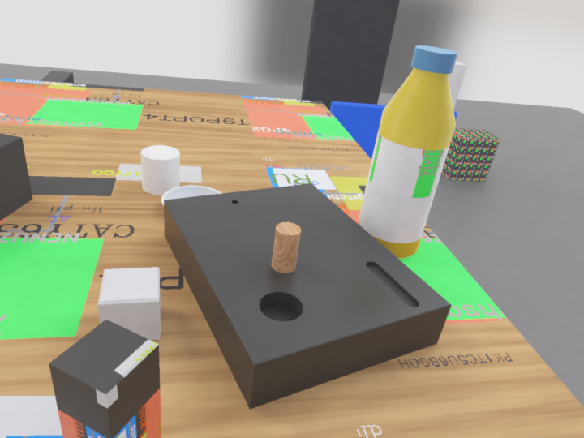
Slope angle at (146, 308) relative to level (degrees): 90°
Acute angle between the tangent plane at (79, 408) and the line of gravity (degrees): 0°
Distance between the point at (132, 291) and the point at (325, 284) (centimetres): 11.3 cm
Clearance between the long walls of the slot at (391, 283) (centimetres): 0.9 cm
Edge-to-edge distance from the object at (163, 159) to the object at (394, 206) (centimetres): 17.3 cm
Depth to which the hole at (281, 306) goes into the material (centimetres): 1.1 cm
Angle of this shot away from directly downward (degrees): 61°
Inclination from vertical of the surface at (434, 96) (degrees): 25°
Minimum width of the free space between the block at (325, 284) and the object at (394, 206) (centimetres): 2.0 cm
